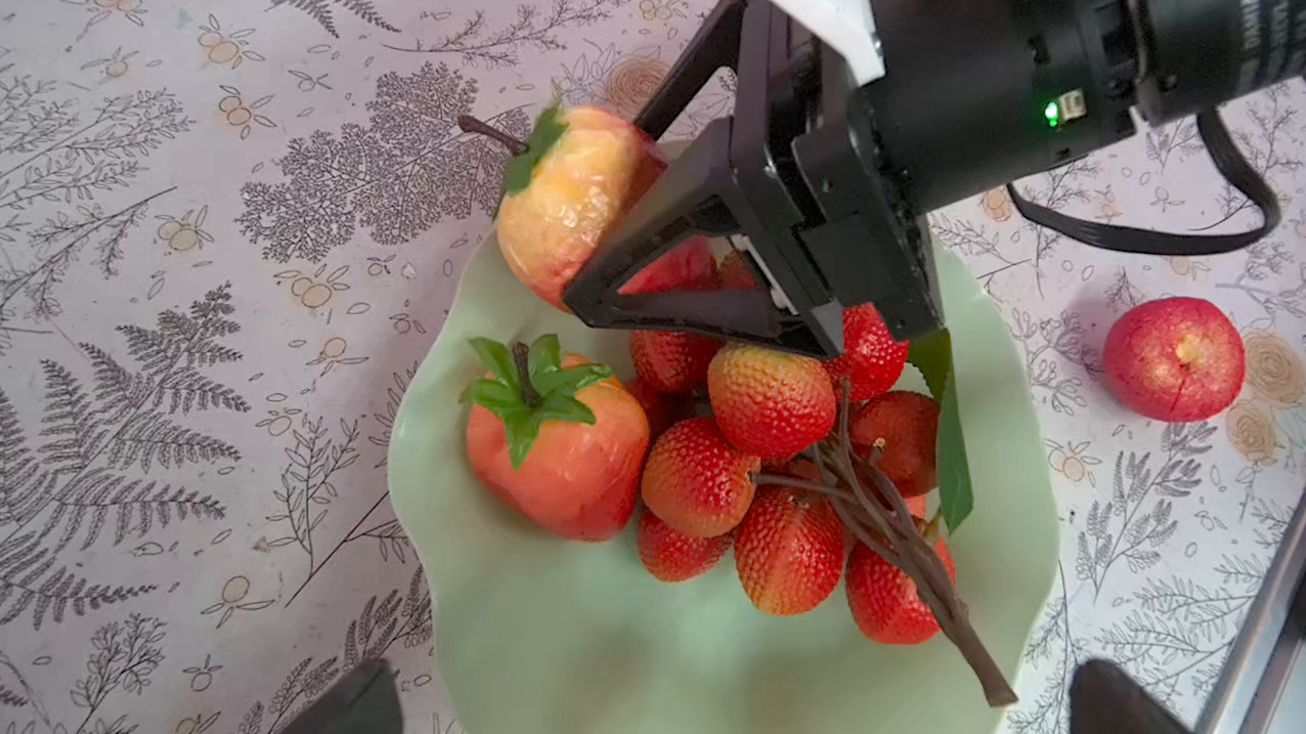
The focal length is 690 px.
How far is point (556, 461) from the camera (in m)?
0.21
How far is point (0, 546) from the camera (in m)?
0.23
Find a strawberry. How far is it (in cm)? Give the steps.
Pixel: (793, 531)
Edges: (735, 546), (844, 557)
Span in the image = √((844 - 735)² + (557 - 546)²) = 110 px
Actual span ≈ 3.5 cm
Depth = focal length × actual span / span in the image = 690 × 3.5 / 110 = 22.0 cm
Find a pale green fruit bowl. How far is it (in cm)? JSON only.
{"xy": [745, 727], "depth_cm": 22.7}
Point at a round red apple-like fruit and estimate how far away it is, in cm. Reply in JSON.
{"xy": [1175, 356], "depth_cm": 29.6}
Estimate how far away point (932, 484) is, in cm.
24.2
